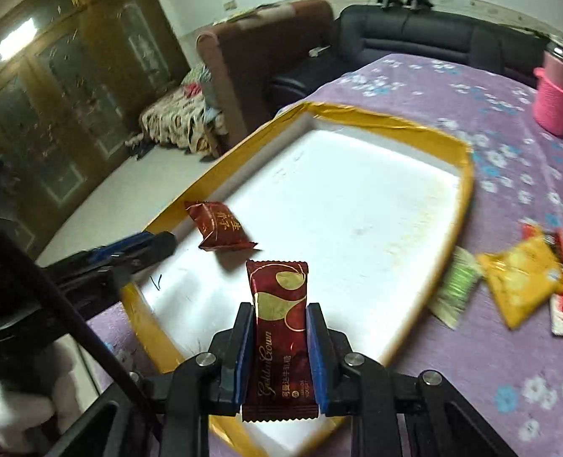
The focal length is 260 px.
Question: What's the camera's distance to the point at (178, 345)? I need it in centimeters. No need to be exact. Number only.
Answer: 18

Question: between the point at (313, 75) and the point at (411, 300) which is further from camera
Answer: point at (313, 75)

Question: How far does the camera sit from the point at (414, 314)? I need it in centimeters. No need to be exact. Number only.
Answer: 12

